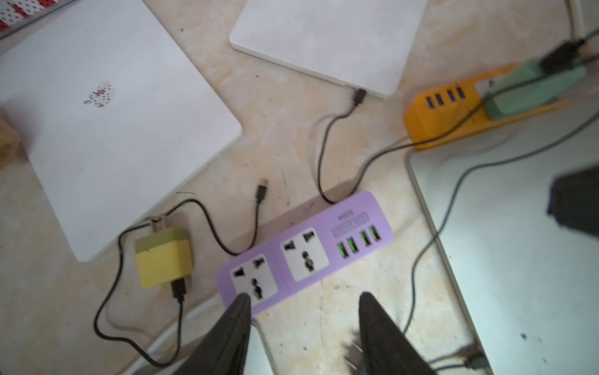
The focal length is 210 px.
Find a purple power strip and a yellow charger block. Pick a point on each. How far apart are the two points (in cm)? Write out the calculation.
Purple power strip: pixel (350, 219), depth ≈ 18.8 cm
Yellow charger block: pixel (163, 250), depth ≈ 19.9 cm
Gap across the image ≈ 17.7 cm
Depth gap = 19.9 − 18.8 = 1.1 cm
Straight-line distance = √(gap across the image² + depth gap²) = √(17.7² + 1.1²) = 17.7 cm
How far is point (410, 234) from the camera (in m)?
0.210
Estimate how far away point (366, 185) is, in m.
0.224
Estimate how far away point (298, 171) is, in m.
0.232
